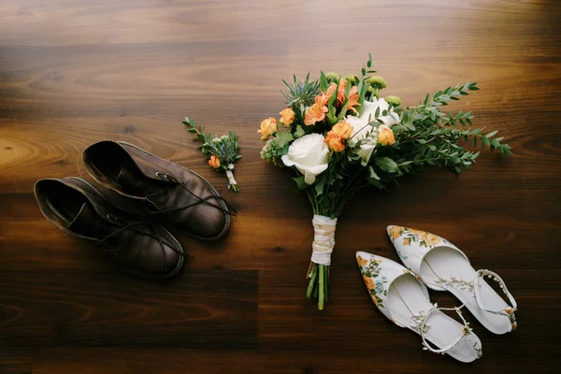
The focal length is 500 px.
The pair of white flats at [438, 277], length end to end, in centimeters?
Maybe 26.8 cm.
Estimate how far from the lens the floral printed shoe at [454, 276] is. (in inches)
Somewhere near 31.7 in.
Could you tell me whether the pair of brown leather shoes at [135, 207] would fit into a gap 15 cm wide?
no
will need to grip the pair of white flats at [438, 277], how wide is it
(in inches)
roughly 5.7 in
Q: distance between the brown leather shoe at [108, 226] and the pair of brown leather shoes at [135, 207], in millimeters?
Approximately 59 mm.
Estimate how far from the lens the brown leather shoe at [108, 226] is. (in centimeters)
It's about 80.0 cm away.
